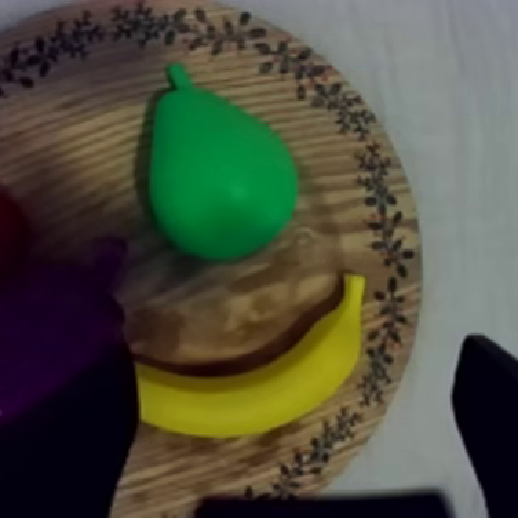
### Quick one: is the pear seen at x=221, y=163 under 0.04 m wide? Return JSON.
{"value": false}

### Compute the depth of the round wooden board in camera coordinates. Use m. Return JSON.
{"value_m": 0.243}

